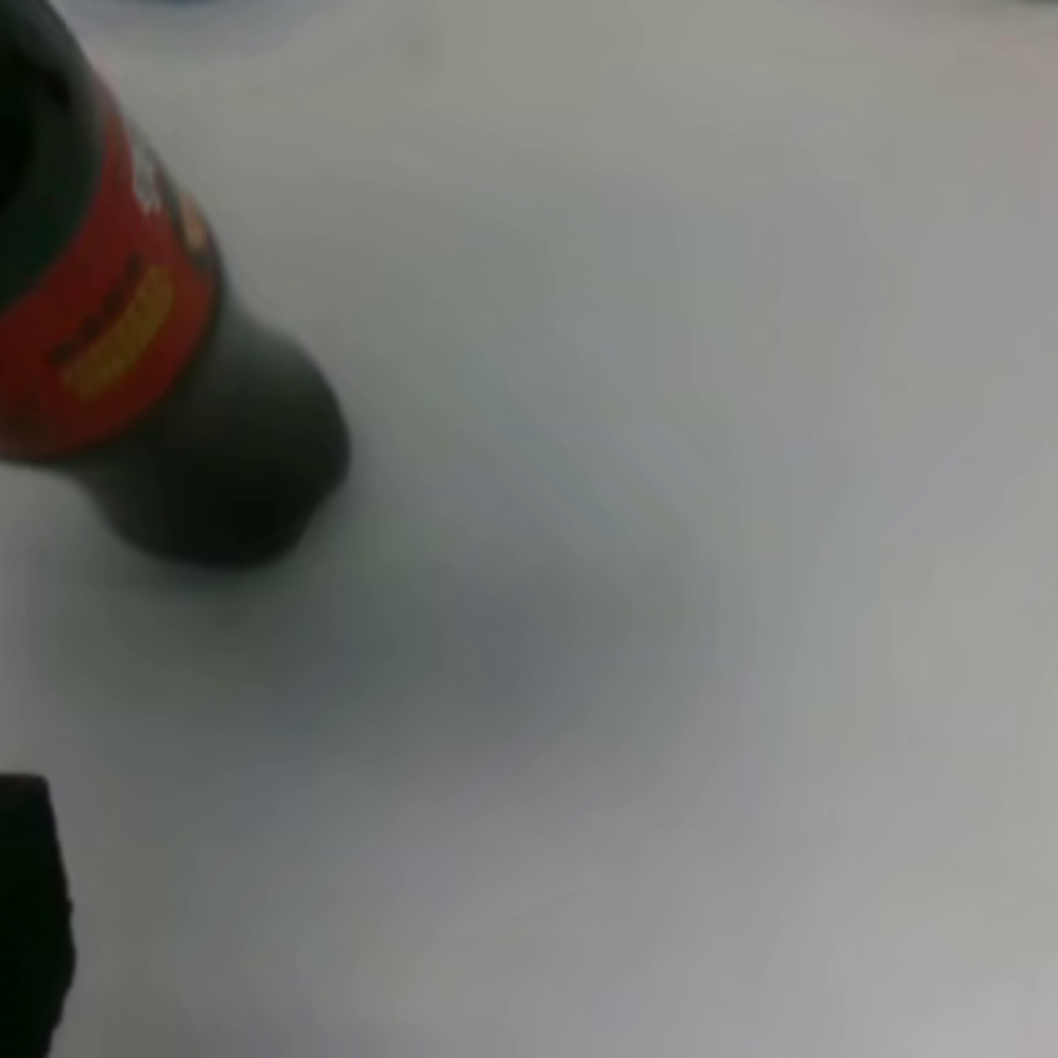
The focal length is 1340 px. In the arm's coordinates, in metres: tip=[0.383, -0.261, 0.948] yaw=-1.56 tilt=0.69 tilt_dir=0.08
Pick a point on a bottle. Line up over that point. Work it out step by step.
Bottle: pixel (89, 309)
Where the gripper would land: (624, 904)
Offset right in the image ≈ -0.075 m
Offset up in the image ≈ 0.079 m
Image right, in the arm's axes = (cos(yaw), sin(yaw)) = (cos(-1.56), sin(-1.56)) = (0.011, -1.000)
Image up, in the arm's axes = (-sin(yaw), cos(yaw)) = (1.000, 0.011)
Move = offset right × image right + offset up × image up = -0.075 × (0.011, -1.000) + 0.079 × (1.000, 0.011) = (0.078, 0.076) m
Target = tip + move = (0.383, -0.261) + (0.078, 0.076) = (0.461, -0.185) m
Length of the move = √(0.078² + 0.076²) = 0.109 m
Lined up before moving (within 0.02 m)? 0.109 ≥ 0.02, so no
